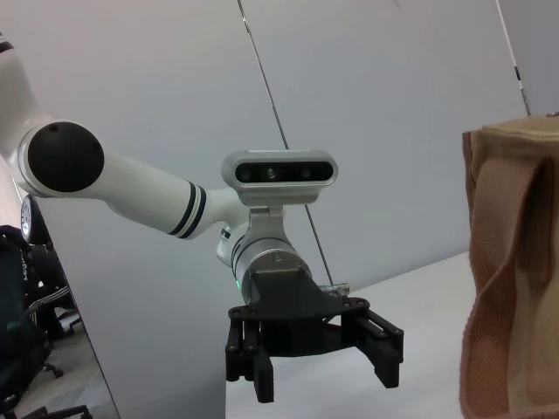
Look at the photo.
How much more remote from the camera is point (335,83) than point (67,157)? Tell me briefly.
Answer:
Seen from the camera, point (335,83) lies further off than point (67,157) by about 408 millimetres.
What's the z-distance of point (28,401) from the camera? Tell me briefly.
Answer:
Point (28,401) is at a depth of 2863 millimetres.
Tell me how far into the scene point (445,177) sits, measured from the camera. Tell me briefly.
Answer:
From where the picture was taken, point (445,177) is about 916 millimetres away.
